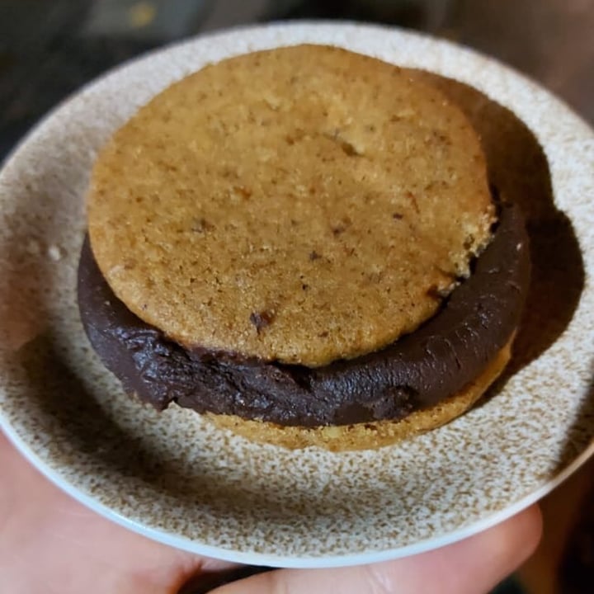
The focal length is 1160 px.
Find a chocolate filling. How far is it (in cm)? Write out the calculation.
Position in the image: (339, 379)
Endpoints: (115, 373), (514, 330)
Size in the image = sqrt((514 - 115)^2 + (373 - 330)^2) = 401 px
Real size: about 7.9 cm
Depth = focal length * real size / size in the image = 1160 * 7.9 / 401 = 22.9 cm
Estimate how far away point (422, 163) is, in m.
0.25
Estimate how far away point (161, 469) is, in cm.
24.5
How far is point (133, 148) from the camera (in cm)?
25.7
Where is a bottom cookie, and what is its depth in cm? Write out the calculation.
Position in the image: (368, 430)
Endpoints: (212, 422), (502, 370)
Size in the image = sqrt((502 - 212)^2 + (422 - 370)^2) = 295 px
Real size: about 6.1 cm
Depth = focal length * real size / size in the image = 1160 * 6.1 / 295 = 24.0 cm
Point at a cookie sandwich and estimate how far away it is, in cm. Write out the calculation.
Position in the image: (303, 253)
Endpoints: (88, 207), (524, 299)
Size in the image = sqrt((524 - 88)^2 + (299 - 207)^2) = 446 px
Real size: about 9.2 cm
Depth = focal length * real size / size in the image = 1160 * 9.2 / 446 = 23.9 cm
